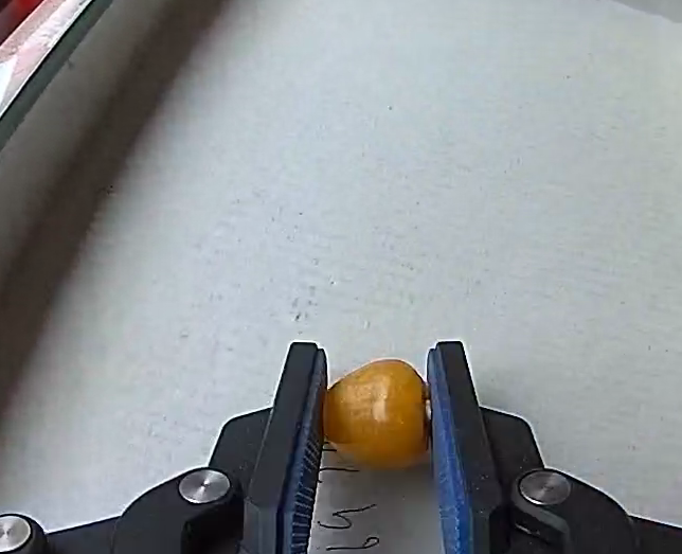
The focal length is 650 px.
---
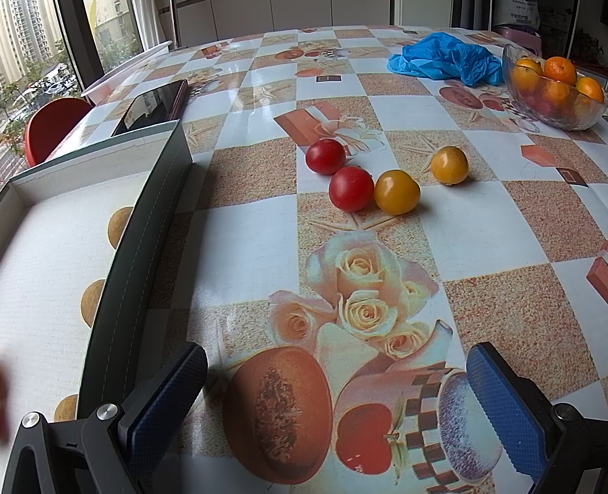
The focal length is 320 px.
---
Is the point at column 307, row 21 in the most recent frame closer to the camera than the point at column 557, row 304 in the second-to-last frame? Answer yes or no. no
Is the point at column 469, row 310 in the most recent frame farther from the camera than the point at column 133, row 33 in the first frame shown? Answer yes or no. no
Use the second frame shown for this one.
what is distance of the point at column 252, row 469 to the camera 9.1 centimeters
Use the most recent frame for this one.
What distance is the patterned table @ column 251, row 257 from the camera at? 15.3 centimeters
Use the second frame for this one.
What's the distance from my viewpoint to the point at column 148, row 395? 7.5 centimeters
